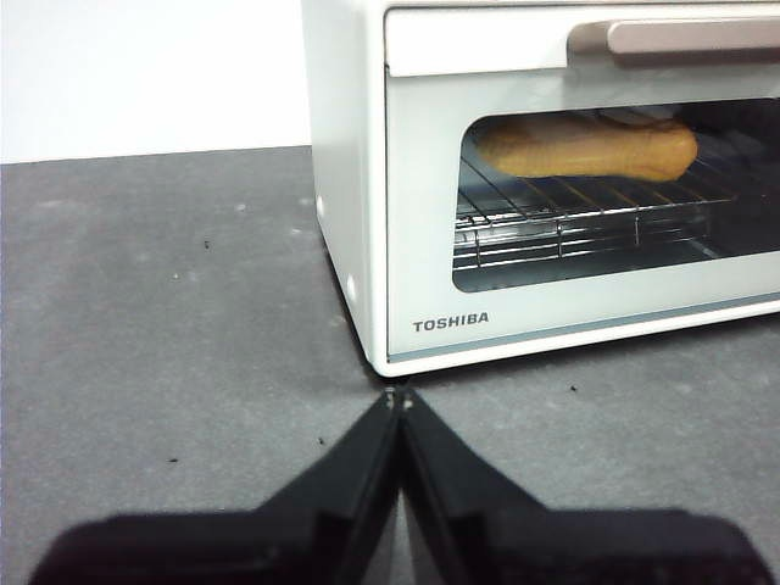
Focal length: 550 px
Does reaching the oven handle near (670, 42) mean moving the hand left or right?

right

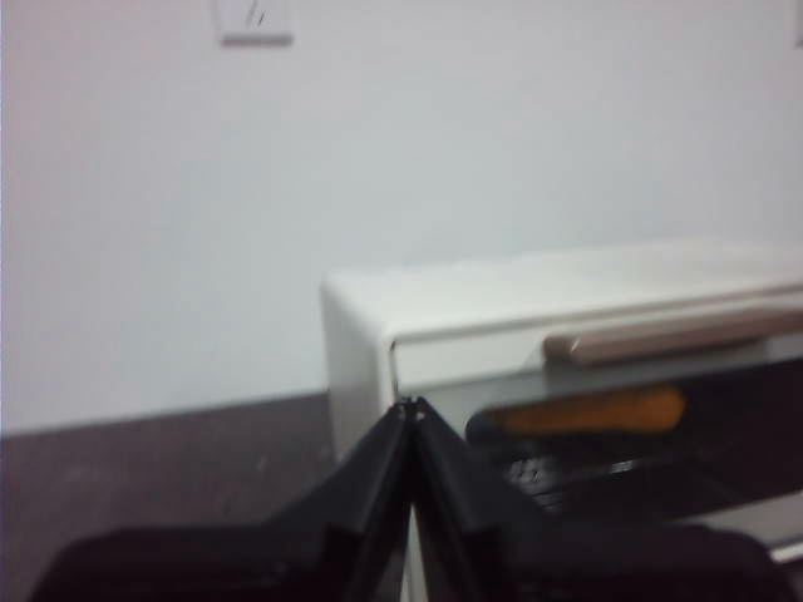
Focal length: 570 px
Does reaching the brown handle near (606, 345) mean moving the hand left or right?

right

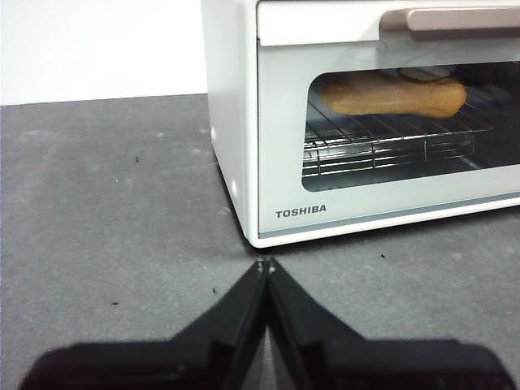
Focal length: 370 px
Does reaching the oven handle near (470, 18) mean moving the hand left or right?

right

